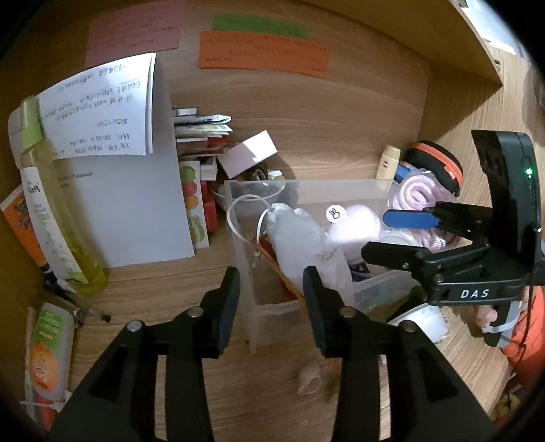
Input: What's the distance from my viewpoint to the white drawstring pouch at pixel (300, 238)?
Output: It's 15.5 cm away.
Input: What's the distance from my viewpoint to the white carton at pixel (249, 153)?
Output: It's 25.1 cm away.
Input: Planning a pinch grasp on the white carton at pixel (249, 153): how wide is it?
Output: Looks like 3.3 cm.
